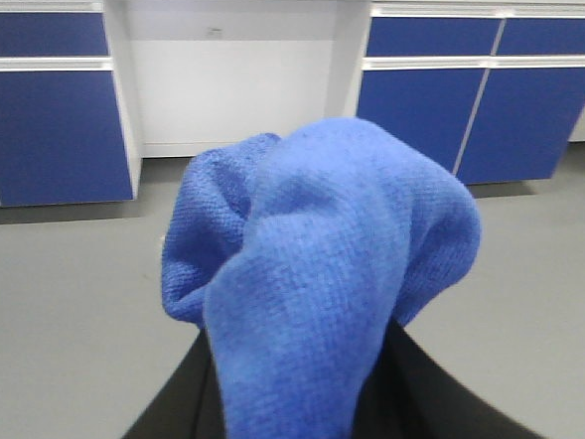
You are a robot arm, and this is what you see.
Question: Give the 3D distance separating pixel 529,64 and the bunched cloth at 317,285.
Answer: 168.2 centimetres.

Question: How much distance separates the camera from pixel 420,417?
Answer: 7.4 centimetres.

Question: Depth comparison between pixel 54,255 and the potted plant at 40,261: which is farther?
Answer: The camera can't see the potted plant from here.

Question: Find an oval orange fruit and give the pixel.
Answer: I'd need a view that shows the oval orange fruit, and this one doesn't.

